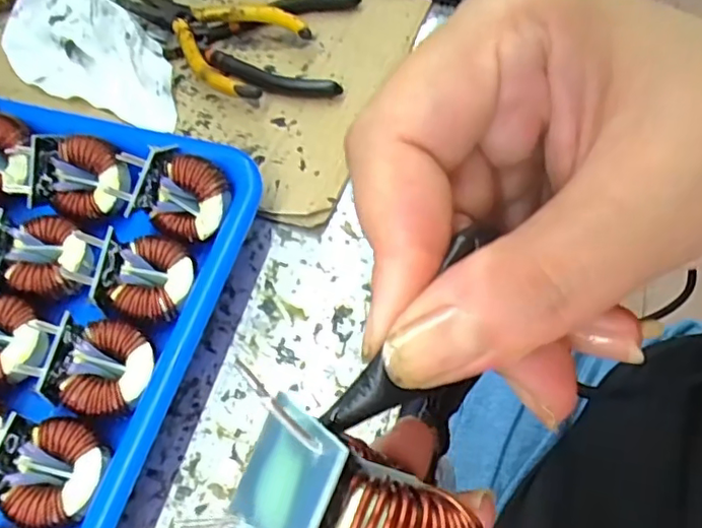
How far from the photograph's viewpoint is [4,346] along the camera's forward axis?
0.849 feet

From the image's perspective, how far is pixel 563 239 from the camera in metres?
0.105

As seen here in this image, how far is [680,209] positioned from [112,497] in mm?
231

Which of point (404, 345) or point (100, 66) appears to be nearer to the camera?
point (404, 345)

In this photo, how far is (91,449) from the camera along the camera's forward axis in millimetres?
235

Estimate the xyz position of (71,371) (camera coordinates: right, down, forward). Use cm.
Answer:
(-11.5, 4.4, 24.3)

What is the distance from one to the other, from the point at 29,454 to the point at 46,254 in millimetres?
93

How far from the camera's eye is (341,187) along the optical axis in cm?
31.2

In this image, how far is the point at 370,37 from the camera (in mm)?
362

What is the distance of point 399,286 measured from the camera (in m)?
0.108

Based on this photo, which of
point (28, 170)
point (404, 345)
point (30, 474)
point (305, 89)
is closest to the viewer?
point (404, 345)

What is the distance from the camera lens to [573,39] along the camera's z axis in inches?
4.40

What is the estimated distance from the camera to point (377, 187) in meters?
0.110

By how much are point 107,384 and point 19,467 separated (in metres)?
0.043

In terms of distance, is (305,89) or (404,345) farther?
(305,89)

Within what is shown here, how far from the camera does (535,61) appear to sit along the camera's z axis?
0.111 meters

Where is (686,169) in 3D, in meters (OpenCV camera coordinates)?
(0.060, -0.017, 0.106)

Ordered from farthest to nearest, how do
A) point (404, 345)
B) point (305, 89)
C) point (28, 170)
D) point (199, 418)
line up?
point (305, 89)
point (28, 170)
point (199, 418)
point (404, 345)

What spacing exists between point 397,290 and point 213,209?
19.1 centimetres

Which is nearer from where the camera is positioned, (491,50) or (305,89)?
(491,50)

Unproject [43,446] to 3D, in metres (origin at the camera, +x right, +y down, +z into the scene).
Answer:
(-0.122, 0.072, 0.234)

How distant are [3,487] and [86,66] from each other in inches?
9.78

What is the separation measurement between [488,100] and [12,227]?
0.818ft
